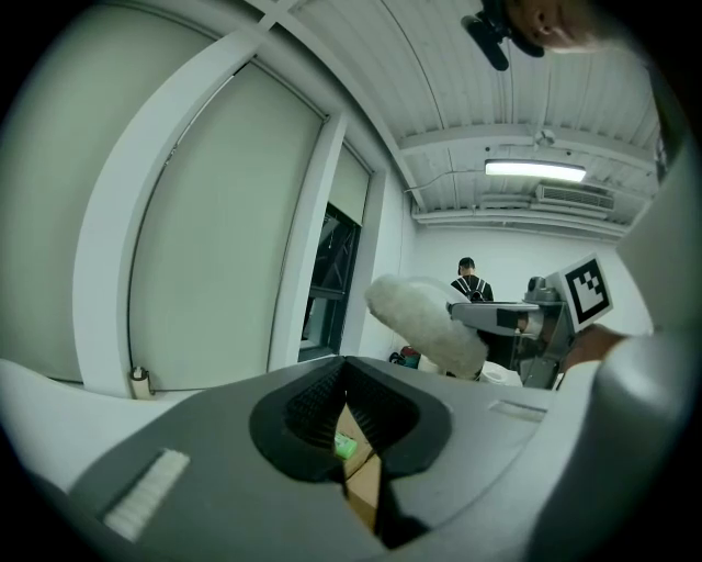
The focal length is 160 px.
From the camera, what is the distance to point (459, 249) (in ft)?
8.427

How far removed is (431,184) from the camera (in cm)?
223.4

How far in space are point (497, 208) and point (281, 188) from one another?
2.995m

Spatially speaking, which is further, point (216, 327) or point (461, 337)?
point (216, 327)

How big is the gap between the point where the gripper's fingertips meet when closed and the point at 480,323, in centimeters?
14.2

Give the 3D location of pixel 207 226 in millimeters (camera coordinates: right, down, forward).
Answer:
(-714, -265, 667)

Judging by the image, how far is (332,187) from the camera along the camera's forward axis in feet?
4.498

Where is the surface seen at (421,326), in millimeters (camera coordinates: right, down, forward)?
(79, 52, 168)

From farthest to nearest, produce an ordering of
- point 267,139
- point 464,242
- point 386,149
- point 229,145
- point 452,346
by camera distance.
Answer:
point 464,242 → point 386,149 → point 267,139 → point 229,145 → point 452,346

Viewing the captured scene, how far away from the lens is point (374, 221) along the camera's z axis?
172.9 cm

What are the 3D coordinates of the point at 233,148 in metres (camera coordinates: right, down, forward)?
(-0.658, -0.741, 0.677)

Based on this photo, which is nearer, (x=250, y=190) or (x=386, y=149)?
(x=250, y=190)

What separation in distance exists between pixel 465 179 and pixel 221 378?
339.4cm

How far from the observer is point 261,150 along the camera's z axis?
0.814 m

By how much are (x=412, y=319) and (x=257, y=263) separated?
38.23 inches

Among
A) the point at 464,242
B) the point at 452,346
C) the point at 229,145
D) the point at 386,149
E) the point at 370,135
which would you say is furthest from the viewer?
the point at 464,242

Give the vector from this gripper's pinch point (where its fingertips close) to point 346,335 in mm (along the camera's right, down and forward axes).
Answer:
(-42, 540, 1583)

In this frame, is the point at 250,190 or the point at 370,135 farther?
the point at 370,135

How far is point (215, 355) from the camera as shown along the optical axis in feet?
2.375

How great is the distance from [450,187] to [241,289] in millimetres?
2993

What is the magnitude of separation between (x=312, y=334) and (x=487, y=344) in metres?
1.736

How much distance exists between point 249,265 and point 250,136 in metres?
0.804

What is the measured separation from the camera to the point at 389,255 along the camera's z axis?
1.959 metres

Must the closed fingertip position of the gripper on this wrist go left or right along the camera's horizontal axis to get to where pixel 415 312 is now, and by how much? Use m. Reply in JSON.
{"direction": "right", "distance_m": 0.064}

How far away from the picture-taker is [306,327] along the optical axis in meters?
1.636

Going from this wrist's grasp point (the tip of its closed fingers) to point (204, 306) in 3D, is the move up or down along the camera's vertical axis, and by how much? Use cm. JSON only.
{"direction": "down", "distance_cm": 8.9}

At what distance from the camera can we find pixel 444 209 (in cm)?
280.5
